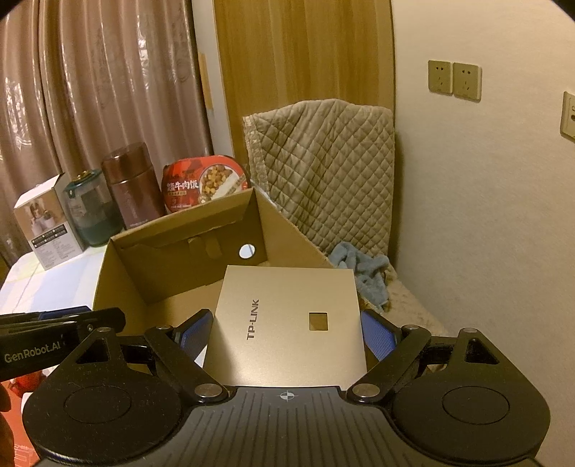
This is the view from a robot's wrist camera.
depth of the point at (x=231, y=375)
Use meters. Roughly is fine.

0.12 m.

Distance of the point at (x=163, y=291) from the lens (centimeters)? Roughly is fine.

37 cm.

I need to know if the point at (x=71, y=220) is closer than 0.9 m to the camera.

Yep.

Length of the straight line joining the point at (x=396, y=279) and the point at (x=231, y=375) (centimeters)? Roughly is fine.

79 cm.

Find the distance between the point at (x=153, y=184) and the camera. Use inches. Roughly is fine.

20 in.

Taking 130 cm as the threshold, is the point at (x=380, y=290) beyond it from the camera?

Nope.

